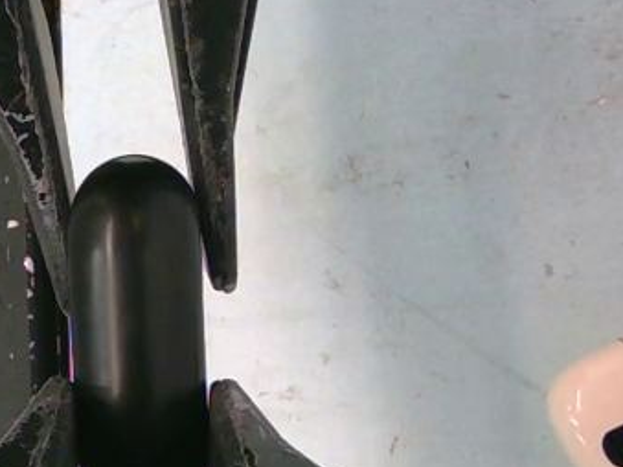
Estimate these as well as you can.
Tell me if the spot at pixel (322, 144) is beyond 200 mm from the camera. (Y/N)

Y

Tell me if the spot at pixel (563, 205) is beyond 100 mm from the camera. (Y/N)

Y

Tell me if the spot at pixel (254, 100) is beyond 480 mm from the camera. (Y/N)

N

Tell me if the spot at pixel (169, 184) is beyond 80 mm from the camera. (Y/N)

Y

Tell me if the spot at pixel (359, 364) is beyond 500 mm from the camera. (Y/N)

N

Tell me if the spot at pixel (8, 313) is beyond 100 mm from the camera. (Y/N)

Y

